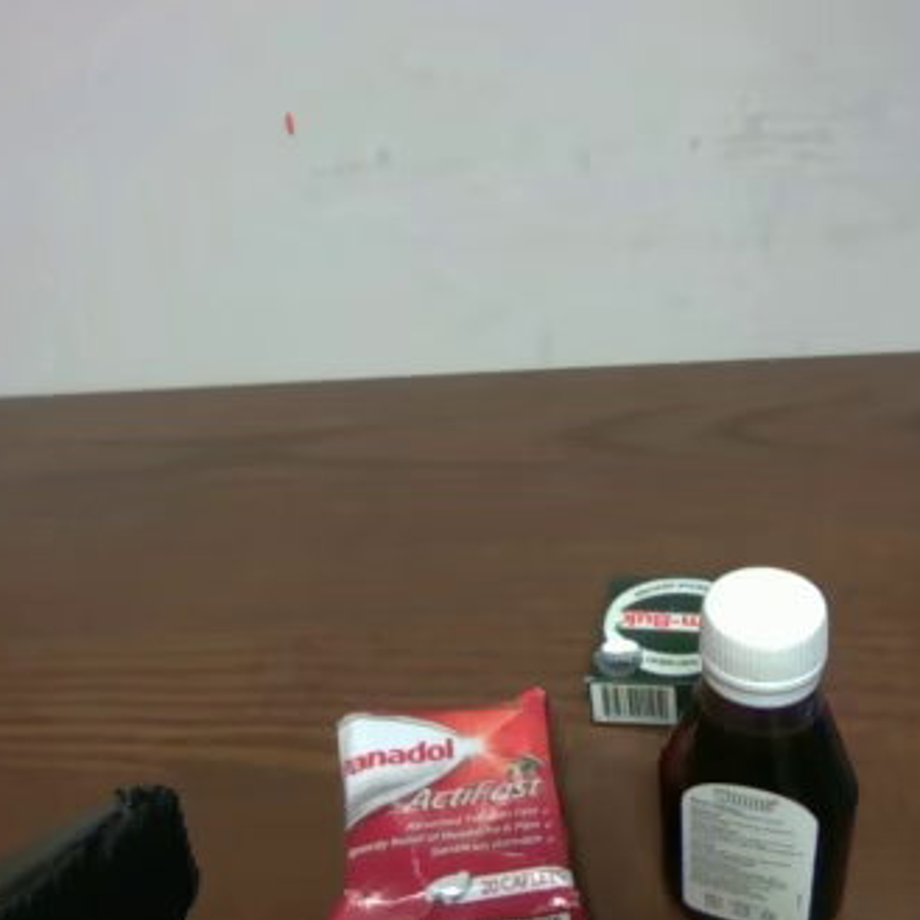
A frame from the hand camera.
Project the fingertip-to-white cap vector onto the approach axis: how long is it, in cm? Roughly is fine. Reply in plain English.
That'd be 11 cm.
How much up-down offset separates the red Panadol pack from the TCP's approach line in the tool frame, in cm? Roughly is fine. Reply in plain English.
Moving 13 cm down aligns it.
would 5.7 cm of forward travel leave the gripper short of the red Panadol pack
Yes.
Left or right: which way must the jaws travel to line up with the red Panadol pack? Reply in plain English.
That's left.
